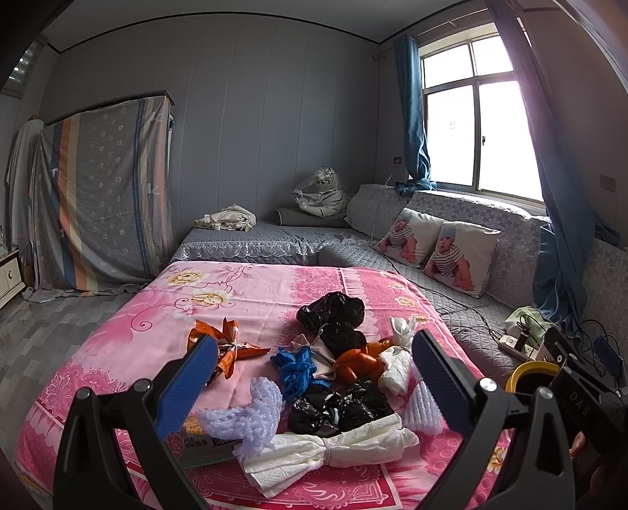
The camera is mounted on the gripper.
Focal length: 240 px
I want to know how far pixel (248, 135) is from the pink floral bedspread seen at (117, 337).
232.7 centimetres
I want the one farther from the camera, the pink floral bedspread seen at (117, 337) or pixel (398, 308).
Pixel (398, 308)
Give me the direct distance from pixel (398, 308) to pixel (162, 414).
51.2 centimetres
